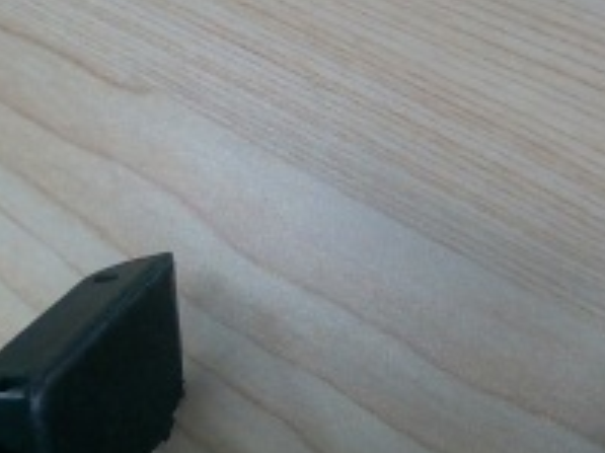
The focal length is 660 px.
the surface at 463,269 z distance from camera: 11.0 cm
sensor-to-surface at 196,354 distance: 10.8 cm
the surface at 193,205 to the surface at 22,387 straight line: 6.3 cm
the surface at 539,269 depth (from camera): 10.9 cm
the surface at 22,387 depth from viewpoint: 6.2 cm
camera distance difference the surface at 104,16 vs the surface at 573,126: 2.6 cm
